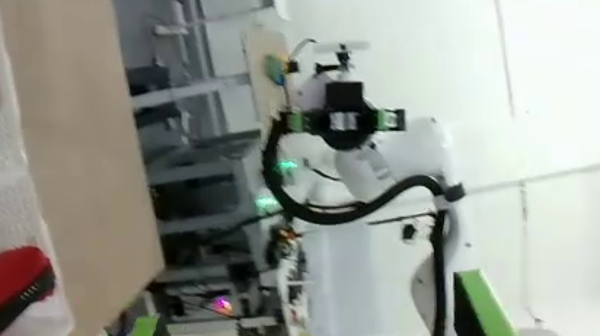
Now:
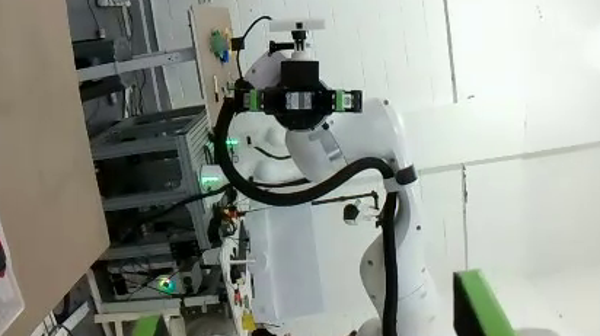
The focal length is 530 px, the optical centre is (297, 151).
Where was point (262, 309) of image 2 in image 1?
[319, 329]
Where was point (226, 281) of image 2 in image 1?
[282, 302]
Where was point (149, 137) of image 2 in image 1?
[206, 161]
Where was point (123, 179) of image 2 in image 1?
[181, 203]
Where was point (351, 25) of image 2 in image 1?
[406, 45]
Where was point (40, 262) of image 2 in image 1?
[92, 283]
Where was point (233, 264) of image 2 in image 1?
[290, 285]
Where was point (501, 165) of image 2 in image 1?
[560, 181]
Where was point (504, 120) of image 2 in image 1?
[562, 135]
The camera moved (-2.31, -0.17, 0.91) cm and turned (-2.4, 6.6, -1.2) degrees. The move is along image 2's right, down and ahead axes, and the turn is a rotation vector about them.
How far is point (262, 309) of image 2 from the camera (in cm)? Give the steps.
Match in image 1: (319, 329)
Lens distortion: too large to triangulate
Estimated depth ≈ 285.8 cm
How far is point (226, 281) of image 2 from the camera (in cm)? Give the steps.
Match in image 1: (282, 302)
Lens distortion: small
Corrected for the turn = (282, 302) rotated by (2.4, -6.6, 1.2) degrees = (218, 279)
Disparity in x = 218 − 226 = -8 px, too small to triangulate
Estimated depth ≈ 249.9 cm
